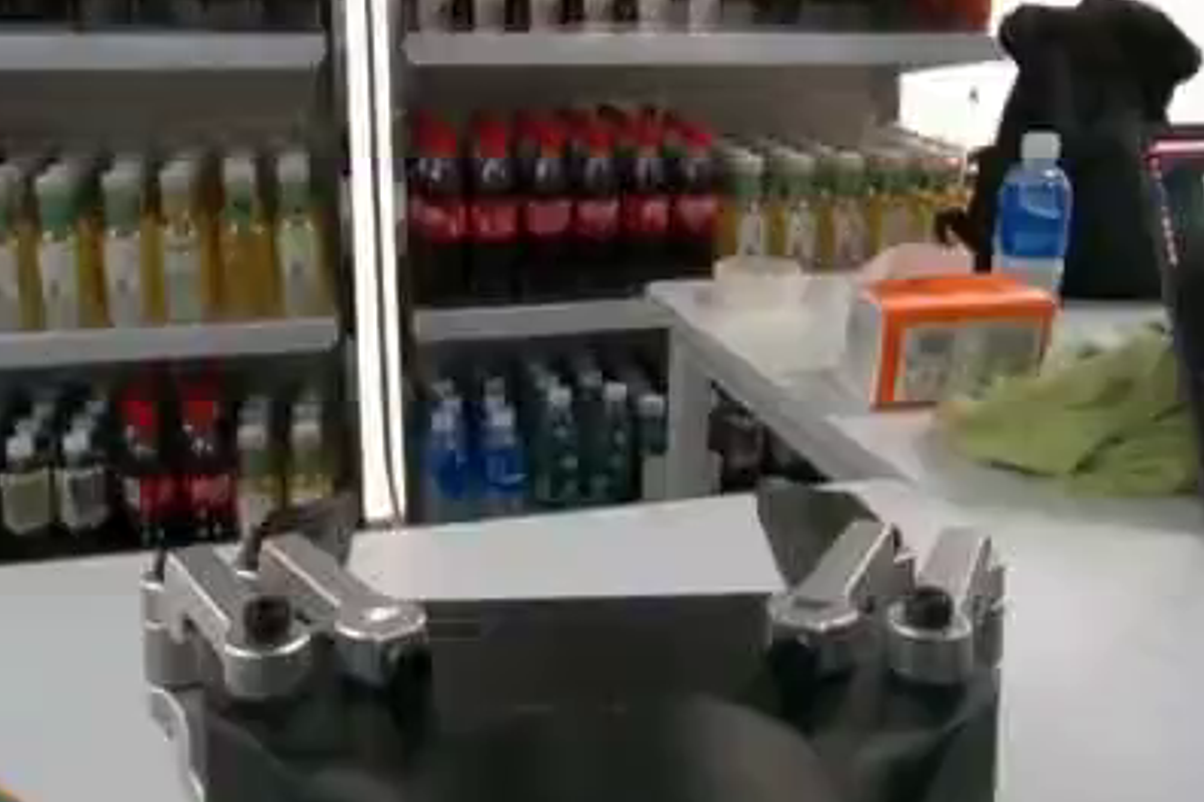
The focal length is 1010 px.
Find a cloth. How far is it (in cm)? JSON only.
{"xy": [1086, 420], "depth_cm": 66.5}
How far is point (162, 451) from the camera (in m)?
1.31
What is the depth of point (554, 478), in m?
1.42
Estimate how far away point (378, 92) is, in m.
1.15
